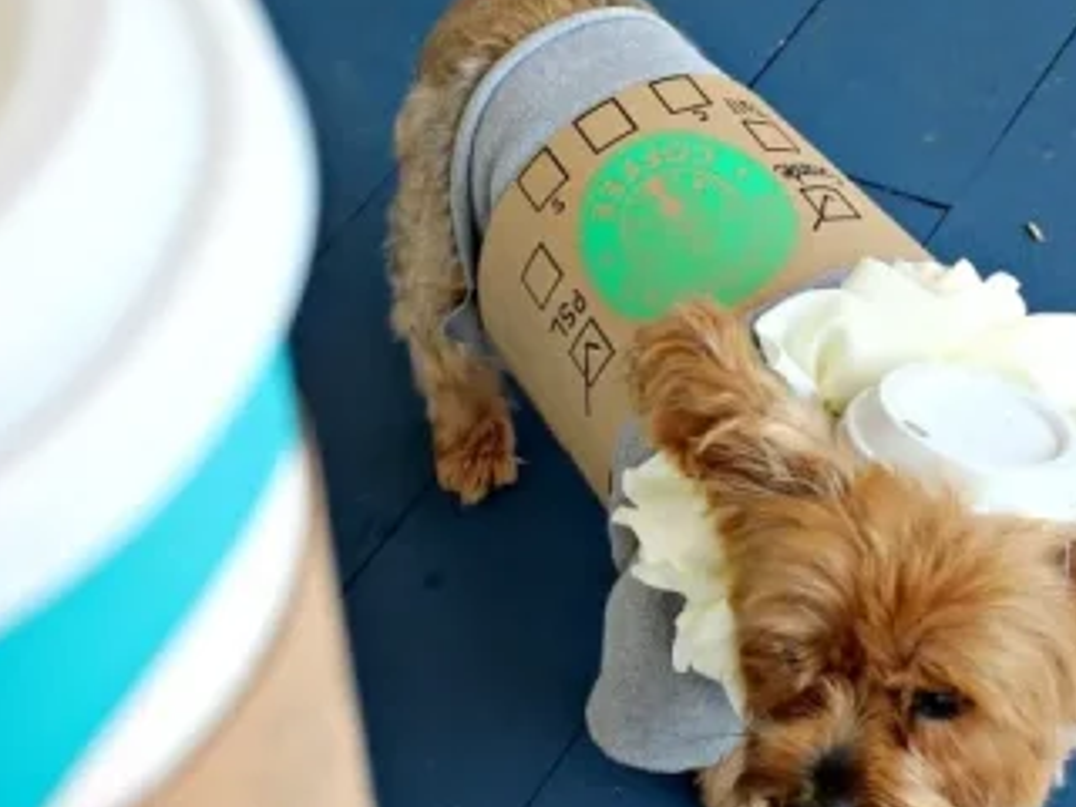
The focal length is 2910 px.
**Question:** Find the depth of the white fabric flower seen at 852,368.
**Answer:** About 103.4 cm.

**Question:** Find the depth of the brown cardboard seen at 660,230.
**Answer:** About 111.0 cm.

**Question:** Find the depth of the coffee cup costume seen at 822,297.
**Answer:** About 105.2 cm.

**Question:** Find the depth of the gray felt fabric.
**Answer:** About 118.2 cm.

